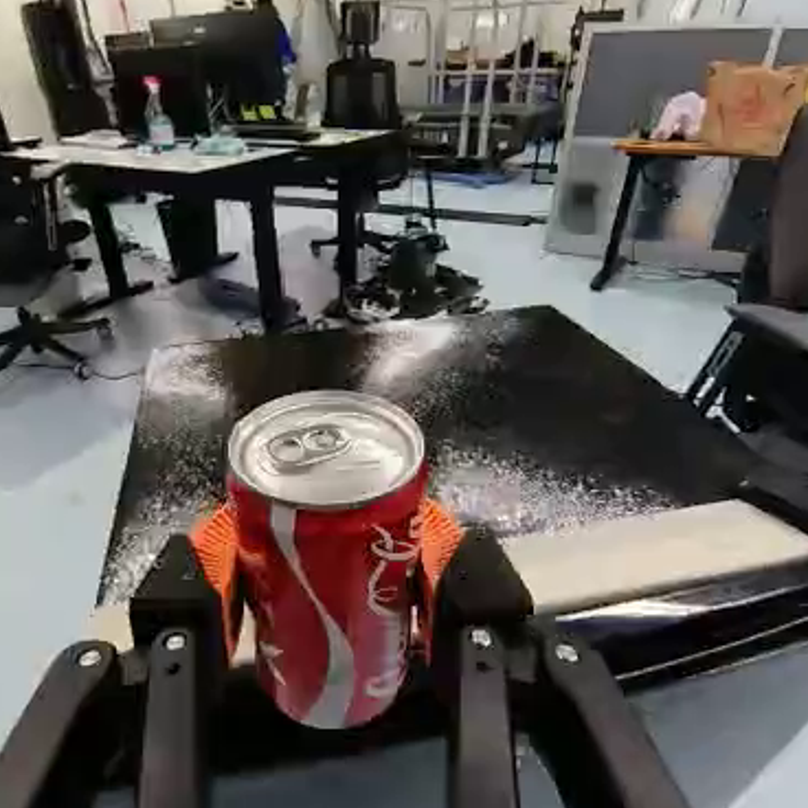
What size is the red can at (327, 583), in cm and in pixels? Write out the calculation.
True span ≈ 11.4 cm
Endpoints: (327, 391), (327, 727)
Apparent span = 727 − 391 = 336 px
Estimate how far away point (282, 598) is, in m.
0.151
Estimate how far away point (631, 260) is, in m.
3.210
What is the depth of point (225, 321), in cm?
262.0
